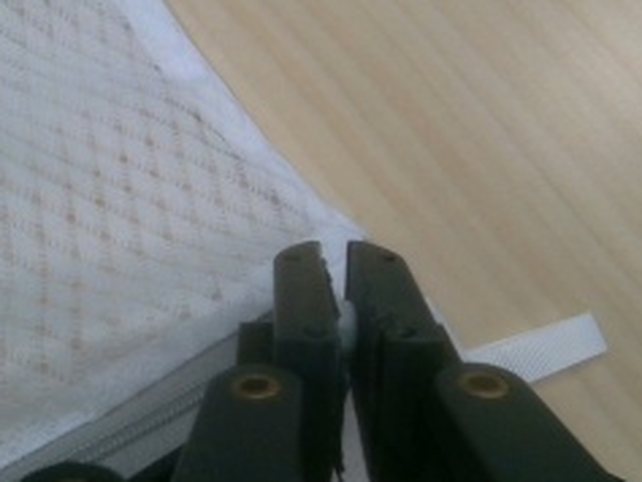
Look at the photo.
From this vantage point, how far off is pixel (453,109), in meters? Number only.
0.160
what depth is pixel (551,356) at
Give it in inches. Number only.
5.6
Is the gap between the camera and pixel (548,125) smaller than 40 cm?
yes
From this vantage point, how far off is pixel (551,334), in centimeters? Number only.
14.4
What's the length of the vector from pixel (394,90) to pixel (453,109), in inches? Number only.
0.7
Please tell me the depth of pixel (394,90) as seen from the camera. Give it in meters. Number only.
0.159
